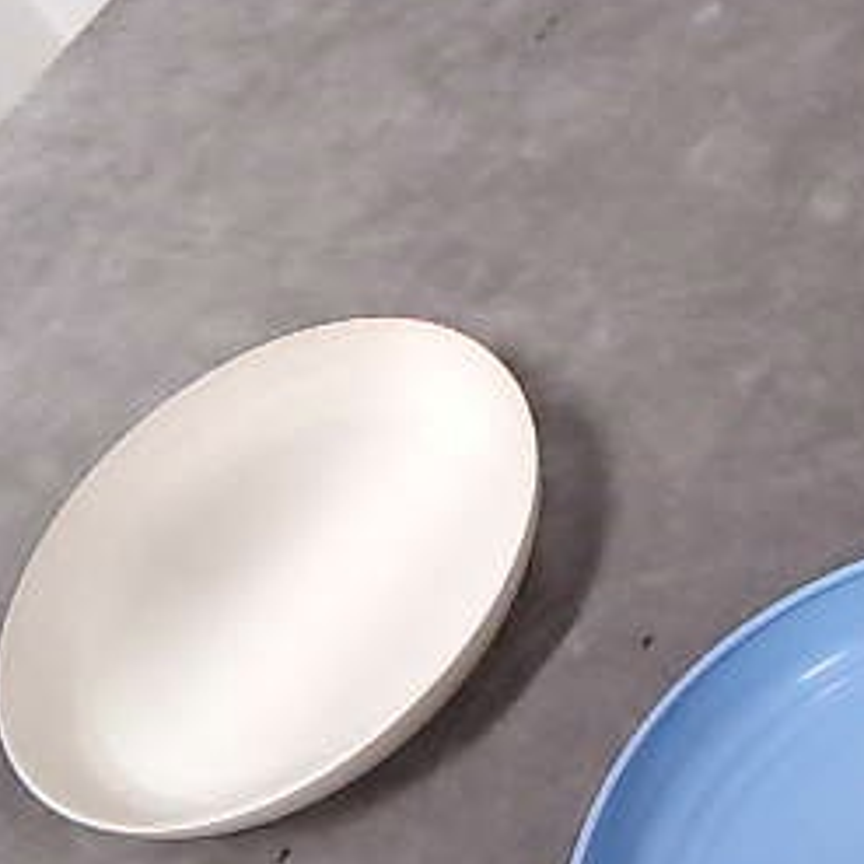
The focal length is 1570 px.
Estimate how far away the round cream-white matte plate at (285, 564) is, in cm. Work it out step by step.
True size ≈ 19.5 cm
Opposite edges: (51, 802), (496, 356)
Size in pixels = √((496 − 51)² + (802 − 356)²) = 630 px
Depth = focal length × true size ÷ size in pixels = 1570 × 19.5 ÷ 630 = 48.6 cm
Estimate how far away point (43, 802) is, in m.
0.518
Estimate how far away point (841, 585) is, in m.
0.385
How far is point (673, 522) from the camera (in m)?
0.458
